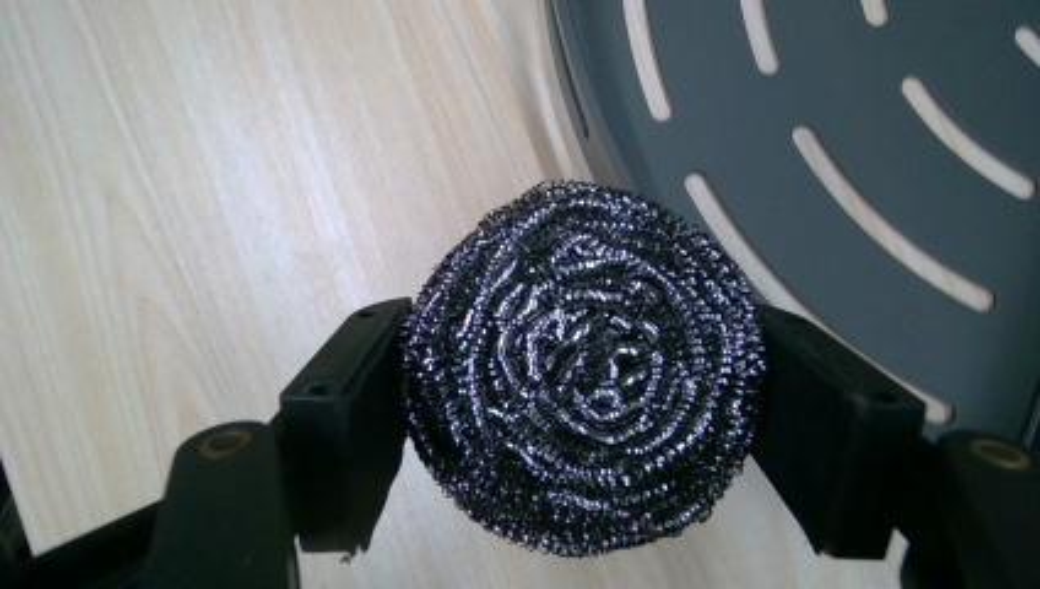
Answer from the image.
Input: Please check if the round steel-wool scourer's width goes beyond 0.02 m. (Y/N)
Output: Y
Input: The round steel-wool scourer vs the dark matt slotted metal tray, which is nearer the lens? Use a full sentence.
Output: Of the dark matt slotted metal tray and the round steel-wool scourer, the one nearer the lens is the round steel-wool scourer.
